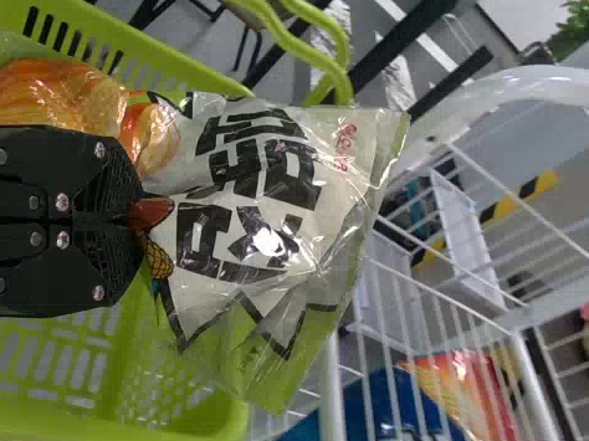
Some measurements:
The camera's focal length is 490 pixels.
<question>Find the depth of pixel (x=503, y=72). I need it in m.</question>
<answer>about 0.264 meters</answer>
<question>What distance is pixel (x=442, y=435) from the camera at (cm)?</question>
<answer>about 35.8 centimeters</answer>
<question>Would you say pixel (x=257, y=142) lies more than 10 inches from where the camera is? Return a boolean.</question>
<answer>false</answer>
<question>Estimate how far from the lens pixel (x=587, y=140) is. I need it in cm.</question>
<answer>about 175.0 centimeters</answer>
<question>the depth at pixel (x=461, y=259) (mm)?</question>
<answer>about 1631 millimeters</answer>
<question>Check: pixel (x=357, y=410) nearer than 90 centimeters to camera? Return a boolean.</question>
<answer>true</answer>
